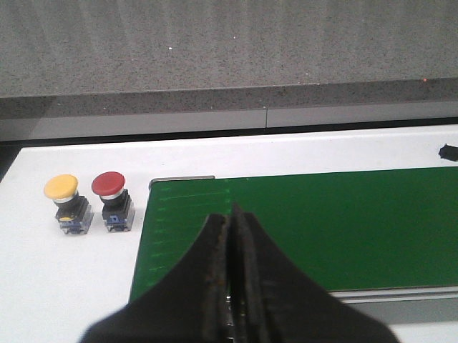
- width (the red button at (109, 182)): 3.8 centimeters
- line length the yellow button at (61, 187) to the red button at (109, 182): 5.5 centimeters
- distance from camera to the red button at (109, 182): 41.8 centimeters
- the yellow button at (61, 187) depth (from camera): 41.4 centimeters
